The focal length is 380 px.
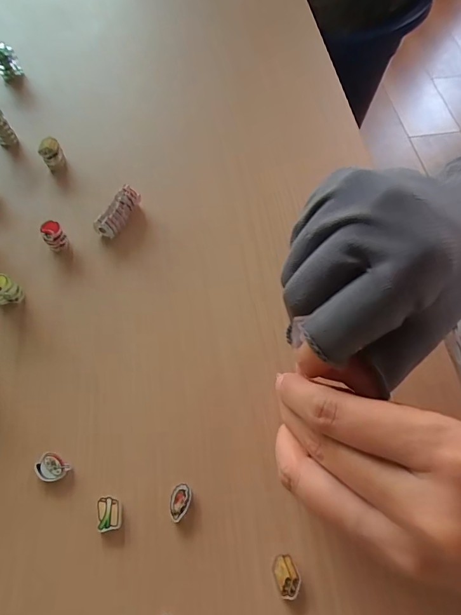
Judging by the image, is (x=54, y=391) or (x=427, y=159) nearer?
(x=54, y=391)

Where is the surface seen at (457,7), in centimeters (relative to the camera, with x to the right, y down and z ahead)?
(102.5, -135.5, 173.1)

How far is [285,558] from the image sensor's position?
0.554 ft

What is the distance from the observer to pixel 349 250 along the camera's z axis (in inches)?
5.68

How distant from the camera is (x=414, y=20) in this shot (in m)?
0.767

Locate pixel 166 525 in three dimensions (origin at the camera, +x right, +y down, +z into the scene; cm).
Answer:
(-2.9, 10.0, 17.5)

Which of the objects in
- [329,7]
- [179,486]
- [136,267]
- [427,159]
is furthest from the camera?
[427,159]

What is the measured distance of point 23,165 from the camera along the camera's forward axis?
0.284 metres

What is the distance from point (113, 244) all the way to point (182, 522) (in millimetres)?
165

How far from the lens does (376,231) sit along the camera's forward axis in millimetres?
140

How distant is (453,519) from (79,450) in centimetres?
16.0

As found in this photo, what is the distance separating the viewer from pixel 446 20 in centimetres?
174.2

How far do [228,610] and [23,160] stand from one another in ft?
1.022

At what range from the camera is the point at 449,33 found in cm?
173.9

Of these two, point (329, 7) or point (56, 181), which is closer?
point (56, 181)

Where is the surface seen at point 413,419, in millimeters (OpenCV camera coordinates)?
(60, 37, 126)

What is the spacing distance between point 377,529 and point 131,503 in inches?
4.35

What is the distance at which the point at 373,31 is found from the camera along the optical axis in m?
0.731

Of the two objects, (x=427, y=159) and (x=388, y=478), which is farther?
(x=427, y=159)

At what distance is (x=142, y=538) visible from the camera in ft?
0.570

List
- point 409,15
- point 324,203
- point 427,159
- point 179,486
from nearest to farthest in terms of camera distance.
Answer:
point 324,203, point 179,486, point 409,15, point 427,159

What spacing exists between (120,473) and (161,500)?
0.024m
